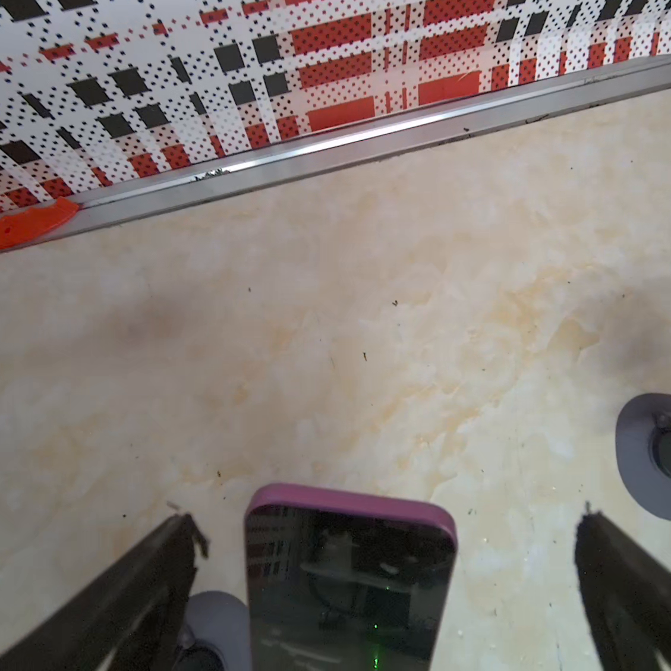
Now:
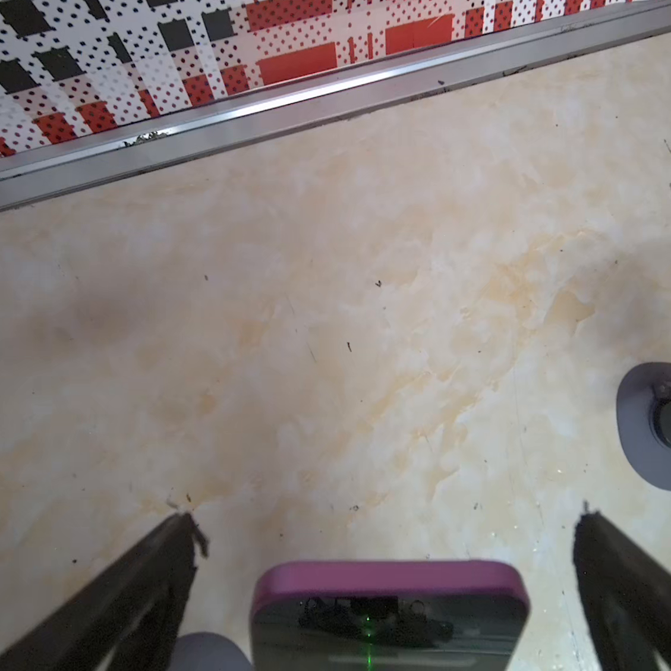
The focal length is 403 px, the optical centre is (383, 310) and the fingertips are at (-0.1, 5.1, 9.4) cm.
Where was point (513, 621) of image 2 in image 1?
[445, 558]
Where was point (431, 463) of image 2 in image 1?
[431, 467]
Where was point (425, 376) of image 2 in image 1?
[431, 388]
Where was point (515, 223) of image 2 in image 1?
[525, 256]
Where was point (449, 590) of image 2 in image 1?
[395, 518]
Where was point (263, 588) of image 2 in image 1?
[254, 500]
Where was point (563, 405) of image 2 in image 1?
[562, 425]
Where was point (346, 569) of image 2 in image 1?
[322, 494]
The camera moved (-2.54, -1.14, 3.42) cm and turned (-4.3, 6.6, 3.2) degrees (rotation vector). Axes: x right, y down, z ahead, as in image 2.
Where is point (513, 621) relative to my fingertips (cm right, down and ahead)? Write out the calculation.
Same point in image 1: (445, 558)
Lens distortion: small
With the camera's turn undone = (445, 558) rotated by (4.3, -6.6, -3.2) degrees = (409, 513)
Parallax in y = 513 - 621 = -108 px
Pixels from centre = 513 - 310 = 203 px
Depth = (focal length * move down - pixels from centre * move ahead) / parallax = (403 * (-1.14) - 203 * 3.42) / (-108) = (-459.42 - 694.26) / (-108) = -1153.68 / (-108) = 10.7 cm
Right of the camera ~ 3.4 cm
Down from the camera ~ 7.8 cm
Offset = (right, down, depth) - fingertips = (3.4, 7.8, 10.7) - (-0.1, 5.1, 9.4) = (3.5, 2.7, 1.3) cm
If I closed now, would that point be between the fingertips? no
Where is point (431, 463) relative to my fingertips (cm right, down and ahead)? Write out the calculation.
Same point in image 1: (431, 467)
Lens distortion: small
With the camera's turn undone = (431, 467) rotated by (4.3, -6.6, -3.2) degrees = (391, 430)
Parallax in x = 391 - 431 = -40 px
Pixels from centre = 391 - 383 = 8 px
Depth = (focal length * move right - pixels from centre * move ahead) / parallax = (403 * (-2.54) - 8 * 3.42) / (-40) = (-1023.62 - 27.36) / (-40) = -1050.98 / (-40) = 26.3 cm
Right of the camera ~ 3.1 cm
Down from the camera ~ 9.3 cm
Offset = (right, down, depth) - fingertips = (3.1, 9.3, 26.3) - (-0.1, 5.1, 9.4) = (3.2, 4.2, 16.9) cm
If I closed now, would that point be between the fingertips? no
